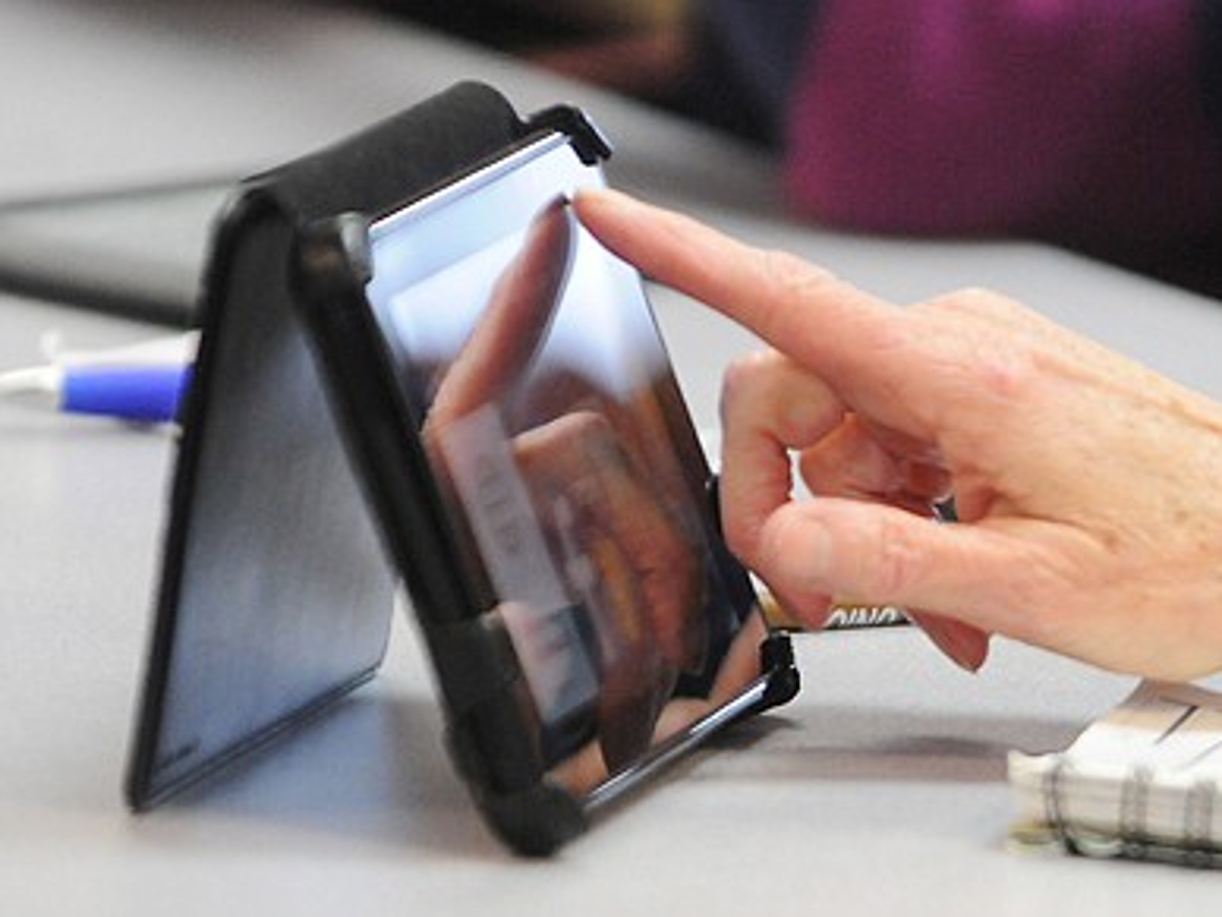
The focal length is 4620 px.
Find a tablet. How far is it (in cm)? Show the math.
Pixel: (458, 502)
Edges: (344, 212), (571, 836)
Apparent size = √((571 − 344)² + (836 − 212)²) = 664 px
Physical size ≈ 14.1 cm
Distance from the camera = focal length × physical size ÷ apparent size = 4620 × 14.1 ÷ 664 = 98.1 cm
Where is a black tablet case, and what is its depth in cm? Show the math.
Pixel: (316, 505)
Edges: (316, 152), (316, 713)
Apparent size = 713 − 152 = 561 px
Physical size ≈ 11.9 cm
Distance from the camera = focal length × physical size ÷ apparent size = 4620 × 11.9 ÷ 561 = 98.0 cm
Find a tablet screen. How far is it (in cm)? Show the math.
Pixel: (565, 461)
Edges: (470, 178), (659, 745)
Apparent size = √((659 − 470)² + (745 − 178)²) = 598 px
Physical size ≈ 12.8 cm
Distance from the camera = focal length × physical size ÷ apparent size = 4620 × 12.8 ÷ 598 = 98.9 cm
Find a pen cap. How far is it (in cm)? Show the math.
Pixel: (124, 392)
Edges: (64, 389), (181, 392)
Apparent size = √((181 − 64)² + (392 − 389)²) = 117 px
Physical size ≈ 3.3 cm
Distance from the camera = focal length × physical size ÷ apparent size = 4620 × 3.3 ÷ 117 = 130.3 cm
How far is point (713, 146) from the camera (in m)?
1.713
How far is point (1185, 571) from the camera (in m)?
0.993
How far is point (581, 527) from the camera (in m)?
0.989
